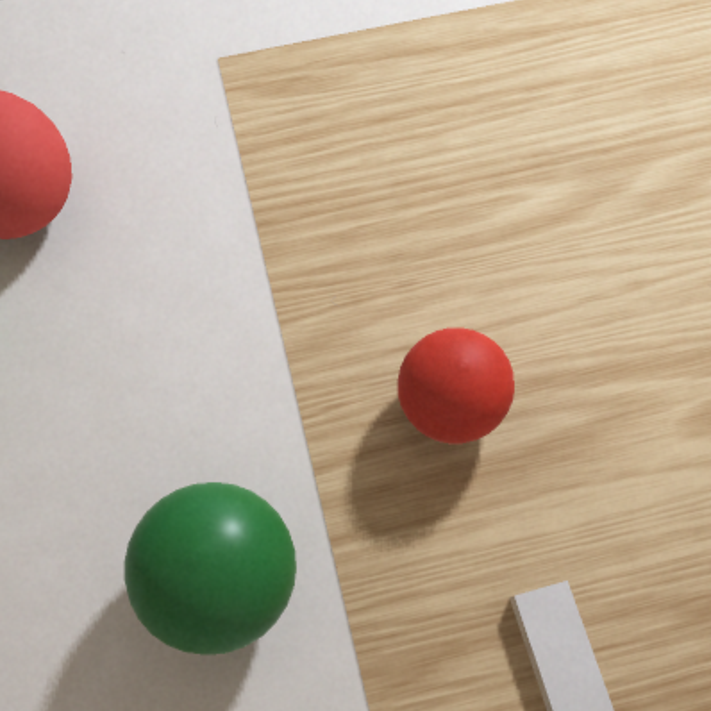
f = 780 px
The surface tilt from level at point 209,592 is 24 degrees.
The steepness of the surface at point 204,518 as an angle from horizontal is 25 degrees.
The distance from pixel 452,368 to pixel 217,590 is 0.107 metres.
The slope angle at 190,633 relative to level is 54 degrees.
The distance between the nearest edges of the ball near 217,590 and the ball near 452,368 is 0.059 metres.
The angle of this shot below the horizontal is 68 degrees.
